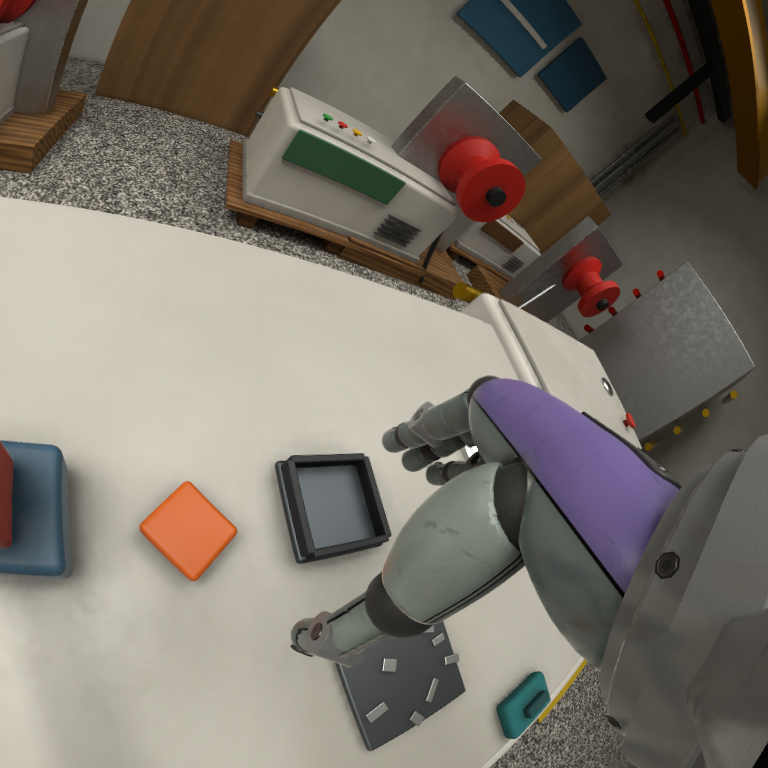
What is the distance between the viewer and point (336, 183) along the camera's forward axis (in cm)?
167.5

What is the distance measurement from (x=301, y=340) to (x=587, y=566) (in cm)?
43.0

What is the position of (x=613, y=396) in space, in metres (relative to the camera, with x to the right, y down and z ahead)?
(1.314, 0.072, 1.831)

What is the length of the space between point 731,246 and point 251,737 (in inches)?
253.46

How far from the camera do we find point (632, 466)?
60 mm

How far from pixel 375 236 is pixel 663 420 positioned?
3.216 m

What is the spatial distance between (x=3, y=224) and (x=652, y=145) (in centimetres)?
680.4

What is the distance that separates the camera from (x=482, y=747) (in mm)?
271

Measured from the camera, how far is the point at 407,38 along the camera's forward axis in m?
2.420

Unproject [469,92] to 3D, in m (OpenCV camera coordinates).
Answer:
(0.482, -1.644, 1.587)

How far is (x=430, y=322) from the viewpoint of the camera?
0.682 meters

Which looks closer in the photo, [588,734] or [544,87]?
[588,734]

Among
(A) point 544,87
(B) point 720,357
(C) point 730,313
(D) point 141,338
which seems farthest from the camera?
(C) point 730,313

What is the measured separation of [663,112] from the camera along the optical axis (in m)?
2.825

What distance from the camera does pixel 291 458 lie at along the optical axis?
325 mm

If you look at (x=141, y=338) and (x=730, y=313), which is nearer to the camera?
(x=141, y=338)

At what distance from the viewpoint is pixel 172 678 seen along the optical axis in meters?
0.178

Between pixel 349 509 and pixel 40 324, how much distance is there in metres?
0.360

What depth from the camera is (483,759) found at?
26.1 cm

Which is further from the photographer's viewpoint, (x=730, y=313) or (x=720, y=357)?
(x=730, y=313)

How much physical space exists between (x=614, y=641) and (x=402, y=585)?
0.181ft

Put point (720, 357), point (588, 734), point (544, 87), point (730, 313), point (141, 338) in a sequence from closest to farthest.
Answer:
1. point (141, 338)
2. point (588, 734)
3. point (720, 357)
4. point (544, 87)
5. point (730, 313)

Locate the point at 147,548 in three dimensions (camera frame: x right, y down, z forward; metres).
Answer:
(-0.183, 0.127, 0.225)
